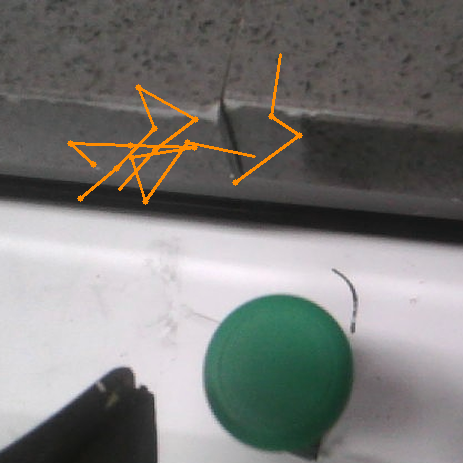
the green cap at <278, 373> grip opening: 0.038 m
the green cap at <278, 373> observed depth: 0.137 m
